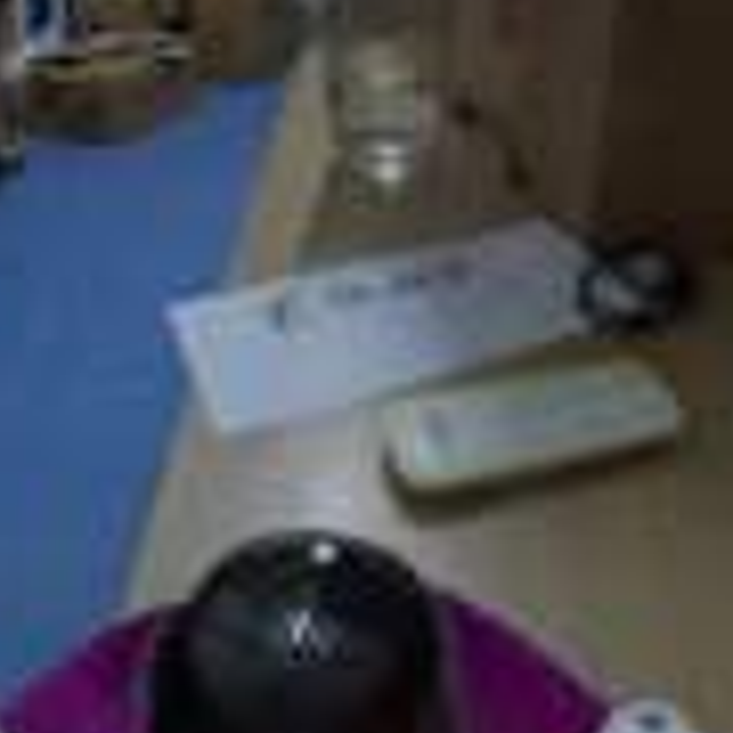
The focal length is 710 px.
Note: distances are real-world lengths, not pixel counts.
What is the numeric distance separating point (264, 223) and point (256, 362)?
0.125 metres

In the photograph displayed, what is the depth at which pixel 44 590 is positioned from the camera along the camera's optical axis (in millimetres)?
1012

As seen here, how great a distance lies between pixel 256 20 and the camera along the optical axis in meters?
2.733

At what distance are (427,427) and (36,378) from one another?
134.3 cm

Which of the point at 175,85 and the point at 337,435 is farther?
the point at 175,85

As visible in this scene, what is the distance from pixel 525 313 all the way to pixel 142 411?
1.139m

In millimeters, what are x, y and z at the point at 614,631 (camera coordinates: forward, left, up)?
(207, -81, -84)

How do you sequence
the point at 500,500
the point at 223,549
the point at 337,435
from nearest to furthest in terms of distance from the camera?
1. the point at 223,549
2. the point at 500,500
3. the point at 337,435

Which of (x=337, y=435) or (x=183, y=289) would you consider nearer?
(x=337, y=435)

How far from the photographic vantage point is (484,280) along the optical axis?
1.173ft

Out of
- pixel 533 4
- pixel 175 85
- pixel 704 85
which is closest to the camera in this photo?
pixel 704 85

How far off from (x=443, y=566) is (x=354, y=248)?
0.201m

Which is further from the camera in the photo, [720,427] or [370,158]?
[370,158]

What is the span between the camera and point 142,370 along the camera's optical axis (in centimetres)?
143.5

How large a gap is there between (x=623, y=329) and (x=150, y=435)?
111.6 centimetres

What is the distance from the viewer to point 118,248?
1814 mm

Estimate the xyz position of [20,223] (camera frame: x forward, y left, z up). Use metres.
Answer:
(1.906, 1.017, 0.421)

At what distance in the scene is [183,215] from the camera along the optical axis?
1.954 m

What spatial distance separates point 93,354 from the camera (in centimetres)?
147.0

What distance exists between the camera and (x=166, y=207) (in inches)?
78.40

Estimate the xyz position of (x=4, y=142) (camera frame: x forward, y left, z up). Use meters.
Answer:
(2.408, 1.386, 0.868)

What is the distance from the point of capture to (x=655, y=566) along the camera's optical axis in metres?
0.226

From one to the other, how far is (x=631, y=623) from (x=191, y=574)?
0.144 metres
